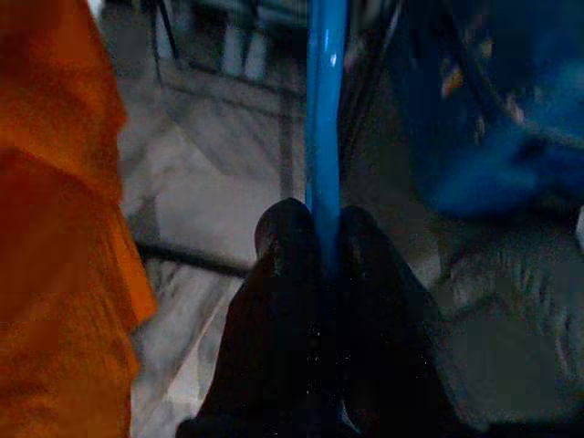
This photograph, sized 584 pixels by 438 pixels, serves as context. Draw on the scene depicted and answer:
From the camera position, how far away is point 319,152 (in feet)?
0.27

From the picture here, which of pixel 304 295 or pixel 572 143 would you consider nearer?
pixel 304 295

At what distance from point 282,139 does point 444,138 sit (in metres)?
0.65

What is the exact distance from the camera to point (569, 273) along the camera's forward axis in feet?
1.11

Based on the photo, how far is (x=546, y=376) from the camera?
1.097 feet

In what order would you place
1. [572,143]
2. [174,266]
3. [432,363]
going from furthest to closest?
[174,266] > [572,143] > [432,363]

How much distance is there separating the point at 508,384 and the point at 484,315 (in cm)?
7.1

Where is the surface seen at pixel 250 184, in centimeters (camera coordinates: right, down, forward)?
(-11.1, -7.2, 93.5)

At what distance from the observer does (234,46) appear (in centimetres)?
108.7

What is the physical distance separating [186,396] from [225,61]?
3.030ft

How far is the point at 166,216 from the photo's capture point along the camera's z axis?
0.84 meters

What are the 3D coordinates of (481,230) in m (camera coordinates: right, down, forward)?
(0.234, 0.022, 0.456)

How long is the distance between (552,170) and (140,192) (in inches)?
31.10

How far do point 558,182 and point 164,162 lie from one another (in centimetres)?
80.3

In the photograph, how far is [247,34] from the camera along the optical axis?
1058 millimetres

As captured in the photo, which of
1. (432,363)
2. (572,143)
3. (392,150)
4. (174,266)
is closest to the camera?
(432,363)

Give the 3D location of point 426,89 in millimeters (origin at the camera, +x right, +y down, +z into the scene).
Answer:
(179, -166, 493)

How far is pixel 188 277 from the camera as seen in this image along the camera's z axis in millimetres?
784

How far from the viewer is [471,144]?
15.81 inches

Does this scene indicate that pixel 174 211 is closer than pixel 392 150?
No

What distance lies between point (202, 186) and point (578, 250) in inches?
29.45

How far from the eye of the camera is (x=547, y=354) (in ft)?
1.09
